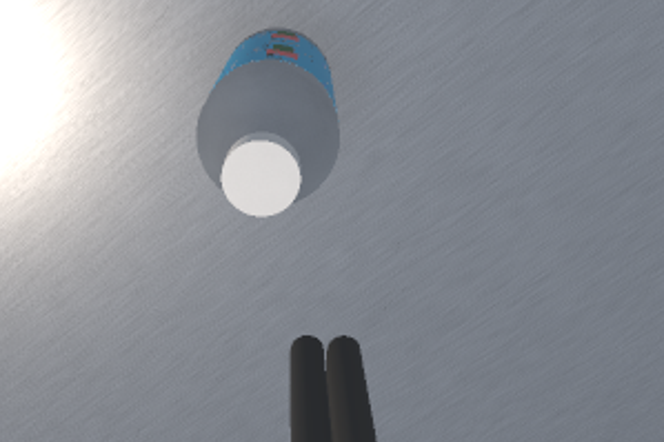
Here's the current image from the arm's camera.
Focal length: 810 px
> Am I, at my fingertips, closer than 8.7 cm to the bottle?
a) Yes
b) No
b
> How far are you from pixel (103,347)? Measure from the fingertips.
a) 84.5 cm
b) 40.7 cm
b
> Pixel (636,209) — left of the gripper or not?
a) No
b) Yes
a
